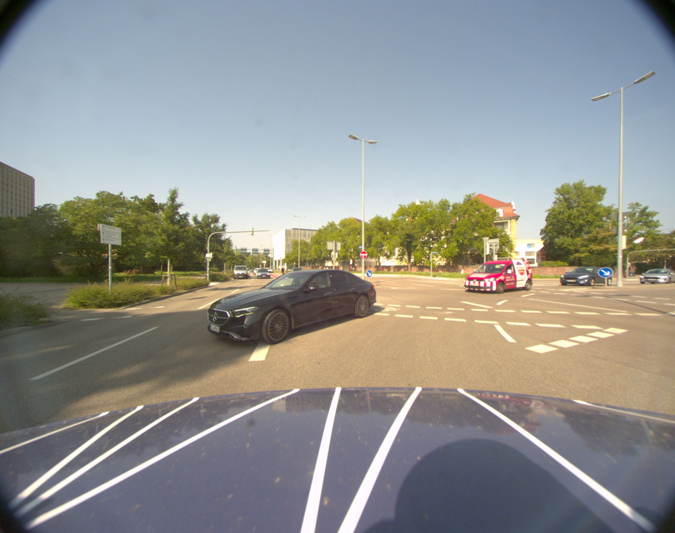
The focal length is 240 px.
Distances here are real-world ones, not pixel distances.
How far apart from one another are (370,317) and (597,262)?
6677cm

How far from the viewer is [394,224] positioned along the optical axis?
206ft

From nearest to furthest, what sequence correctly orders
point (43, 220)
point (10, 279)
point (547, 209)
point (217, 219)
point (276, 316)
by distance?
point (276, 316)
point (43, 220)
point (10, 279)
point (547, 209)
point (217, 219)

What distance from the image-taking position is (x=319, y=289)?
633 cm

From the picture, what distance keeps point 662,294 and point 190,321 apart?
71.4ft

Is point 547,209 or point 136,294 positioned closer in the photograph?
point 136,294

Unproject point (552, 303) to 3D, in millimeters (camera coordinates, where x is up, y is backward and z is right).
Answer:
(-1411, -9706, 8765)

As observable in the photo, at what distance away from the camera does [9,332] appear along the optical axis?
6.14m

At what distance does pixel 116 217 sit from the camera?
19548 millimetres

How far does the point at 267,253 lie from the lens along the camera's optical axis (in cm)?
7258

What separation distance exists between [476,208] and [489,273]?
1855 inches

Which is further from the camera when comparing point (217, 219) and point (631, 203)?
point (217, 219)

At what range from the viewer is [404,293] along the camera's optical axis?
13.9m

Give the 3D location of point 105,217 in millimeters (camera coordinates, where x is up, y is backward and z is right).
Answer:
(4299, -19661, -19349)

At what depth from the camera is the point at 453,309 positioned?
8.78 metres

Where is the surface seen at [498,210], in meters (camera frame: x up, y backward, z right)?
(15.77, -63.94, 43.15)

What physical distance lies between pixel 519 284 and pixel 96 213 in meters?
30.0

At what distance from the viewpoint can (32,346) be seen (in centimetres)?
539

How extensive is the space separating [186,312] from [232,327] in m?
6.15

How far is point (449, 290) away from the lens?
47.6 feet

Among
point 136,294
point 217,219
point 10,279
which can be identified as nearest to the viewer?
point 136,294

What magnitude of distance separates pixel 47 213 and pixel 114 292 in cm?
1392

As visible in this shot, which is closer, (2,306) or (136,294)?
(2,306)
